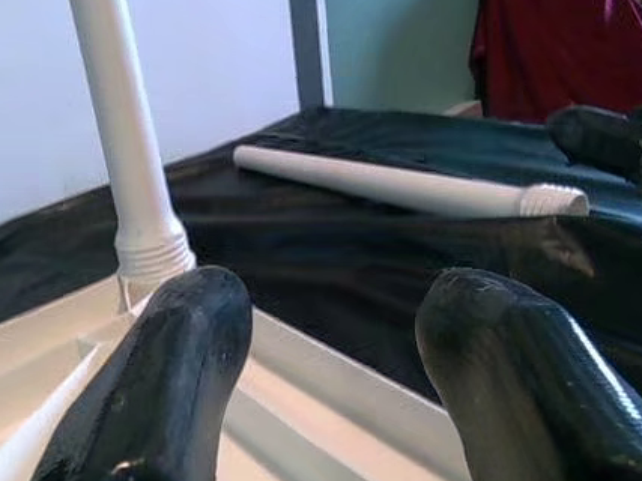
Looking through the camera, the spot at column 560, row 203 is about sixteen inches away.
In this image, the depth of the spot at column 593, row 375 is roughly three inches.
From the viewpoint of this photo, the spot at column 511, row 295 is three inches away.
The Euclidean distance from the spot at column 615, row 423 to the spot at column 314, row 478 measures eight inches.
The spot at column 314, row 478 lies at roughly ten inches from the camera.
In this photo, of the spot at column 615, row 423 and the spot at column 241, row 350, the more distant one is the spot at column 241, row 350.
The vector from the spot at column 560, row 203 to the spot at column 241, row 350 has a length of fifteen inches.
